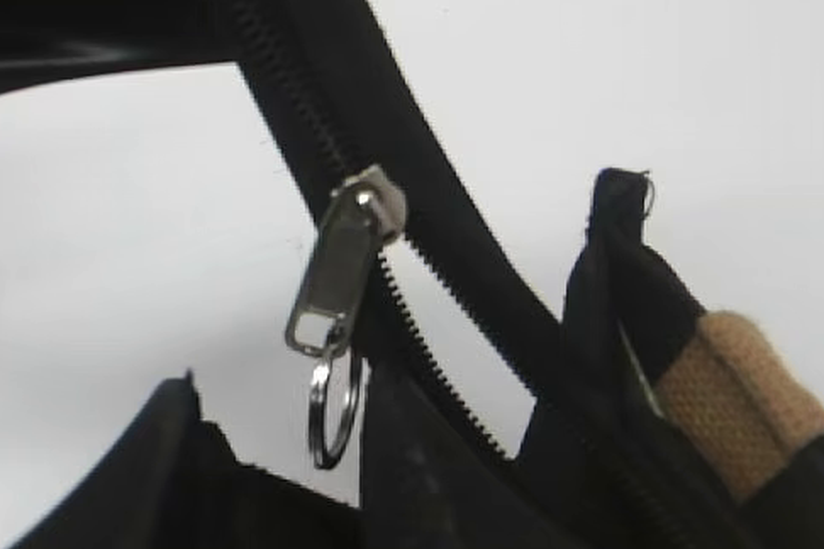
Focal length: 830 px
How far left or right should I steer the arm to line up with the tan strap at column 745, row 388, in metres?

Something like 0.076m right.

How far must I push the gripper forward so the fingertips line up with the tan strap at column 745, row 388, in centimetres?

It's 1.6cm.

